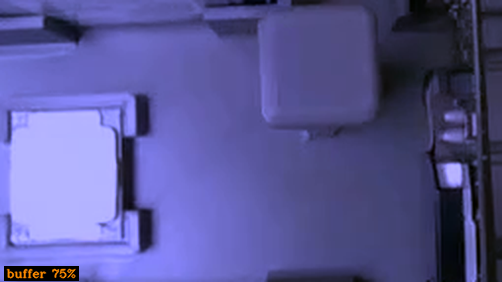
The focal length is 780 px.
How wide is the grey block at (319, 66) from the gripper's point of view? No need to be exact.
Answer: around 29 mm
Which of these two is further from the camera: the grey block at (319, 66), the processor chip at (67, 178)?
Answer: the processor chip
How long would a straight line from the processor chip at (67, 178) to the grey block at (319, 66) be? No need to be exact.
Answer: around 164 mm
